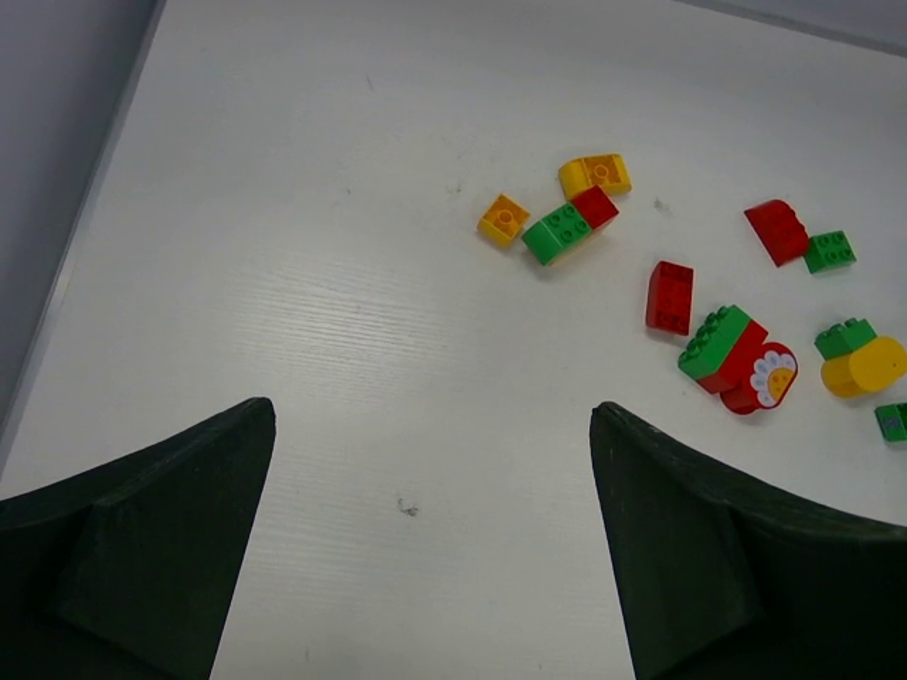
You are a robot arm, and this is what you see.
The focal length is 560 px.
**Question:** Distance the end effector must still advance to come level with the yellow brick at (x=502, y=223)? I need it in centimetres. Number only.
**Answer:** 29.2

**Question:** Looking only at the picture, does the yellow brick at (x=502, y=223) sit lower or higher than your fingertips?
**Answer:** higher

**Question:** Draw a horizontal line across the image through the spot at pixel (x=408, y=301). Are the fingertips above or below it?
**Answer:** below

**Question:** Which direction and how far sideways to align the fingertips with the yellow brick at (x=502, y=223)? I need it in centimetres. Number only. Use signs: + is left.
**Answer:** -4.9

